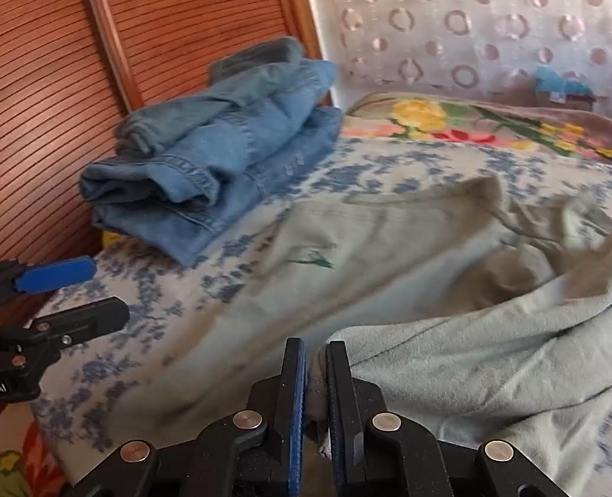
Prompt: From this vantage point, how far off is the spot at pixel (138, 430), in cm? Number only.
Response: 19.2

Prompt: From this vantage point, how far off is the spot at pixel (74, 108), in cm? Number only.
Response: 69.1

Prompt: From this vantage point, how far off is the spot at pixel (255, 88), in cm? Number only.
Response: 33.6

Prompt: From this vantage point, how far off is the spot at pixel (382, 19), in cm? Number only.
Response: 178.9

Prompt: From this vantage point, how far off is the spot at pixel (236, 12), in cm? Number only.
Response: 96.1

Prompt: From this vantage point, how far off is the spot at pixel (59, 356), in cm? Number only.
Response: 14.0

